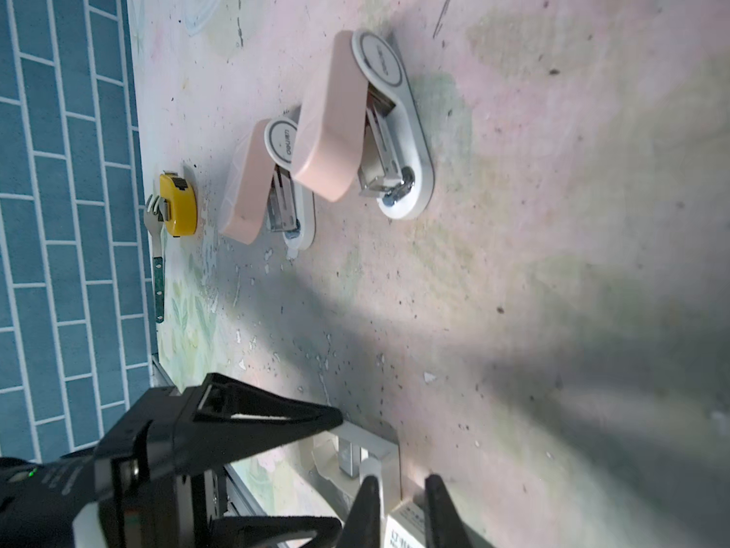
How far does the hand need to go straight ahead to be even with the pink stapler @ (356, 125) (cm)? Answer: 6
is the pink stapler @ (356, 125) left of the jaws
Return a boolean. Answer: true
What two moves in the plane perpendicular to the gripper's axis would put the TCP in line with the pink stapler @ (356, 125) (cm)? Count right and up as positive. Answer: -1, 9
